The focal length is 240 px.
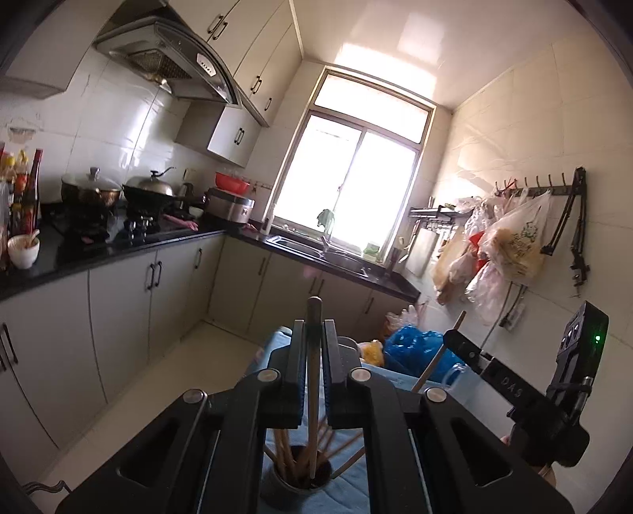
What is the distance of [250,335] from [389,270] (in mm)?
1284

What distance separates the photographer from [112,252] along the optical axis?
61.8 centimetres

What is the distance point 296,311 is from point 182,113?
1.638 m

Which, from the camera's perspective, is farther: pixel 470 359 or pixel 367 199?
pixel 367 199

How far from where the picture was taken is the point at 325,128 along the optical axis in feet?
6.804

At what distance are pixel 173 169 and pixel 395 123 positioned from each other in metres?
2.036

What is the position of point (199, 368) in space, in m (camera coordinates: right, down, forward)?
(-0.704, 0.640, 1.286)

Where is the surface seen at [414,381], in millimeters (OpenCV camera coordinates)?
(340, 395, 703)

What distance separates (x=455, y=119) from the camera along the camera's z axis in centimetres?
169.5

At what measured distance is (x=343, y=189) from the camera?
2145mm

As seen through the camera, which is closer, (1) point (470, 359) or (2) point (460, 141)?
(1) point (470, 359)

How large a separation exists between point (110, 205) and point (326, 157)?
73.46 inches

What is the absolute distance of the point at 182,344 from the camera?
55.19 inches

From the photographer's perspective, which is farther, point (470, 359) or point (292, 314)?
point (292, 314)

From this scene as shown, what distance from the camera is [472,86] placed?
124.2 centimetres

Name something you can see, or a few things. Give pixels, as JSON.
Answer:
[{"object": "grey holder cup", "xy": [285, 480]}, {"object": "wooden chopstick", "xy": [313, 395]}]

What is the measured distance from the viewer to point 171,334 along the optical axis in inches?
49.45

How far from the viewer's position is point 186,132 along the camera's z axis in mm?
1306
